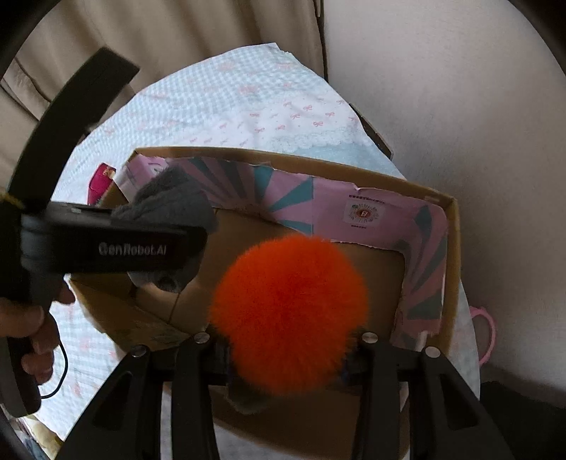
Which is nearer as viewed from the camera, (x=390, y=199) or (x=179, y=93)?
(x=390, y=199)

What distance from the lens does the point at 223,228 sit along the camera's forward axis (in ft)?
0.72

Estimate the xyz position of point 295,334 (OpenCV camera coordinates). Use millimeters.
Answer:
(5, 35, 74)

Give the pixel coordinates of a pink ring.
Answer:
[486, 333]

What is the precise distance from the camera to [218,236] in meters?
0.22

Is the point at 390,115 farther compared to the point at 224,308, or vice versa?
the point at 390,115

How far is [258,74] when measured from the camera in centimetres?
36.0

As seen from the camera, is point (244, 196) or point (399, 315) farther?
point (244, 196)

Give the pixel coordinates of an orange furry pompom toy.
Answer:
(288, 311)

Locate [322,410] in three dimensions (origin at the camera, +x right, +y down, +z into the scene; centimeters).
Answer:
(3.2, 14.0, 13.5)

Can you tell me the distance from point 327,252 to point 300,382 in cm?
5.6

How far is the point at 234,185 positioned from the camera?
7.02 inches

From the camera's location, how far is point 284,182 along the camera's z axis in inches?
5.92

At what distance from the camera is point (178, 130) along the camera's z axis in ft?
1.09

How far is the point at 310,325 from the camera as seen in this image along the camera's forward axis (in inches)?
2.97

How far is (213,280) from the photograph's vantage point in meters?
0.20

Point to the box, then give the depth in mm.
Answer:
[283,159], 134 mm

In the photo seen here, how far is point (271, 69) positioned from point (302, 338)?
492 mm

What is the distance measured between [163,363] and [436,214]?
0.540 ft

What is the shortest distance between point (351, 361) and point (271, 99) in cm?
37.7
